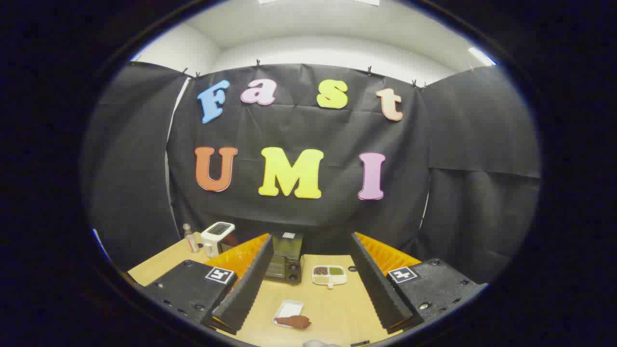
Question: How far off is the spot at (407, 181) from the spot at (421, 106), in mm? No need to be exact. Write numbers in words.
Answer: six hundred sixty-seven millimetres

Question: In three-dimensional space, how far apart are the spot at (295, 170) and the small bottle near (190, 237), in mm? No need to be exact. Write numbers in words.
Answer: seven hundred thirty-nine millimetres

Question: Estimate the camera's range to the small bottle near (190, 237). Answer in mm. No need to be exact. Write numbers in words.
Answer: five hundred thirty-eight millimetres

